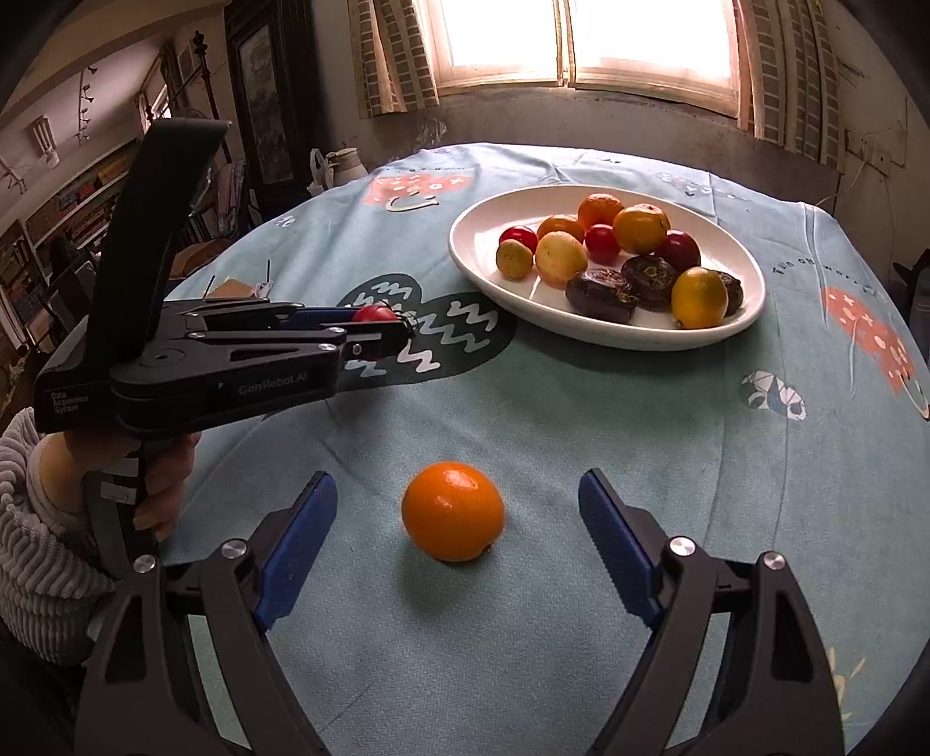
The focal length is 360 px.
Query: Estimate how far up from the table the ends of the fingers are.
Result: 1.0 in.
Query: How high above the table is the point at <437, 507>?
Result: 1.1 in.
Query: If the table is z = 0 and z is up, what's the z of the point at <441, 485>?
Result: 1.1 in.
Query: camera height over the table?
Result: 5.6 in.
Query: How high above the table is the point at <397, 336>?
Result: 1.2 in.
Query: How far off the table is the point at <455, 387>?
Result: 0.0 in.
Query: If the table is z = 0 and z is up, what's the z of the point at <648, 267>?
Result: 1.2 in.
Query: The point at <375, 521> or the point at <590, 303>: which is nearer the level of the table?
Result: The point at <375, 521>.
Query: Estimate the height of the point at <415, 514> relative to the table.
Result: 0.9 in.
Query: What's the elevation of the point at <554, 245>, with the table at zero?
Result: 1.6 in.
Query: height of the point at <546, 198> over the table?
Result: 1.3 in.
